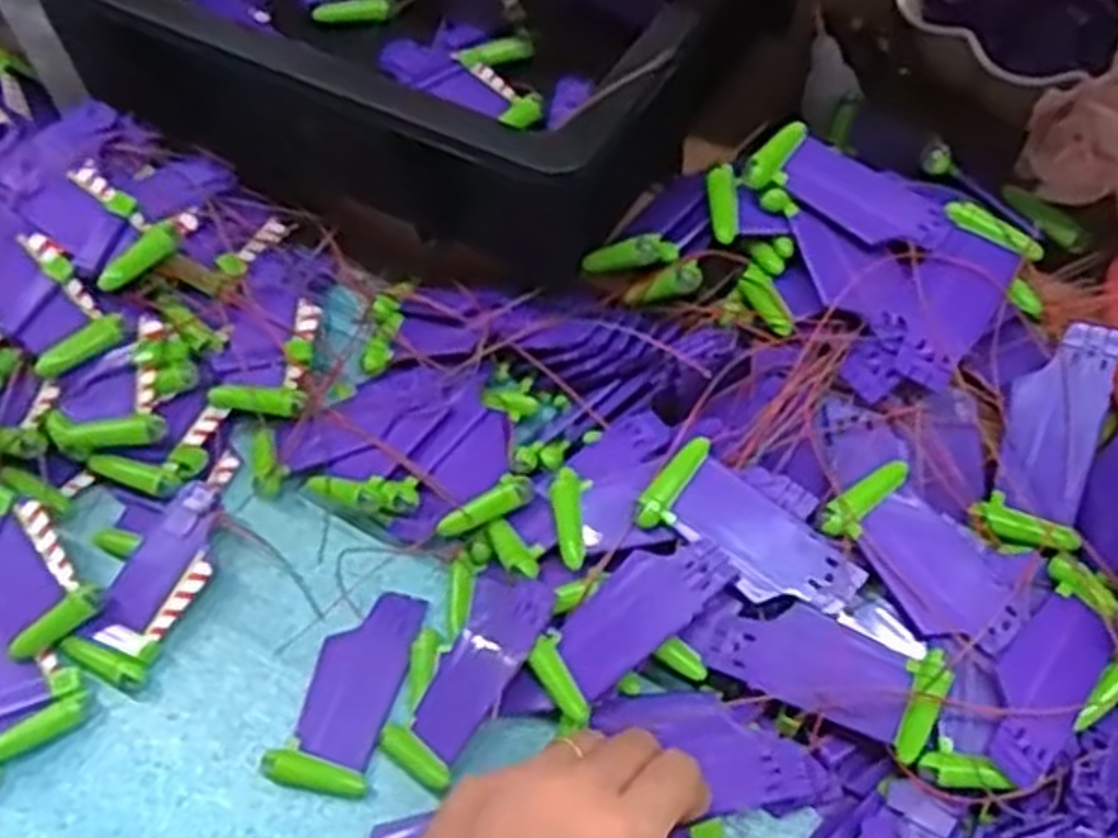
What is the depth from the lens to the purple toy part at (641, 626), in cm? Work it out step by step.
Edges: (553, 706), (713, 551)
Physical size across the line of sight ≈ 8.8 cm
Apparent size = √((713 − 553)² + (706 − 551)²) = 223 px
Focal length ≈ 1080 px
Depth = focal length × physical size ÷ apparent size = 1080 × 8.8 ÷ 223 = 42.6 cm
